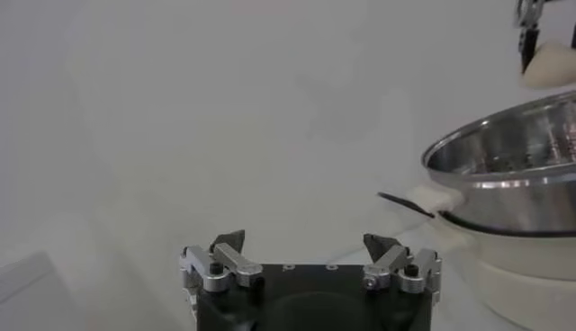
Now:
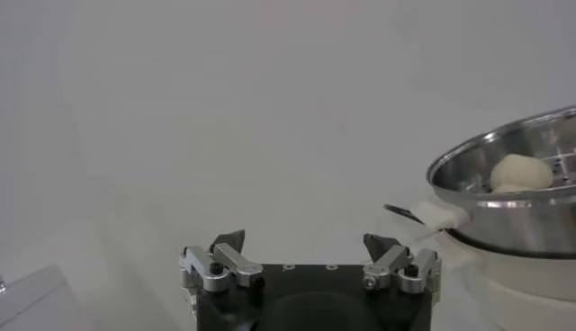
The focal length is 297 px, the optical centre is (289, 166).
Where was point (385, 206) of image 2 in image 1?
[379, 194]
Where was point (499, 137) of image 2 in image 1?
[494, 123]
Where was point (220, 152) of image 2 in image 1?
[214, 139]
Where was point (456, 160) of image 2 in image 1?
[451, 146]
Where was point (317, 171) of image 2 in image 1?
[312, 159]
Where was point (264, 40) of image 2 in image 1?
[259, 25]
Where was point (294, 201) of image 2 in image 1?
[289, 190]
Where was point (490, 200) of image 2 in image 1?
[485, 180]
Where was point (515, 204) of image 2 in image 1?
[508, 184]
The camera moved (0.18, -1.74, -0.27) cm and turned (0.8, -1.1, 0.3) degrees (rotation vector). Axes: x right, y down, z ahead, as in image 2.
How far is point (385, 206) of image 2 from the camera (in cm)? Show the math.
Same point in image 1: (379, 194)
Lens distortion: small
Without the rotation = (379, 194) rotated by (-0.8, 1.1, -0.3) degrees = (386, 198)
Parallax in y = 198 − 206 = -8 px, too small to triangulate
Depth ≈ 66.3 cm
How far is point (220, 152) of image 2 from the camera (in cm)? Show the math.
Same point in image 1: (214, 139)
Lens distortion: small
Without the rotation = (214, 139) rotated by (-0.8, 1.1, -0.3) degrees = (220, 144)
Parallax in y = 144 − 152 = -8 px, too small to triangulate
Depth ≈ 67.6 cm
